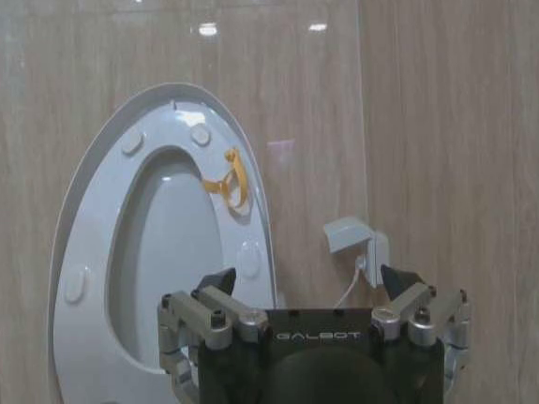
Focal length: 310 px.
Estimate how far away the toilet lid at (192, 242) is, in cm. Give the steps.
Real size ≈ 36.5 cm
Endpoints: (54, 244), (270, 242)
Size in the image = √((270 − 54)² + (244 − 242)²) = 216 px
Distance from the camera = focal length × real size / size in the image = 310 × 36.5 / 216 = 52.4 cm
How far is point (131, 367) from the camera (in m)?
0.501
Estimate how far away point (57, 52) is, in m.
0.799
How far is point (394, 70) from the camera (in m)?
0.667
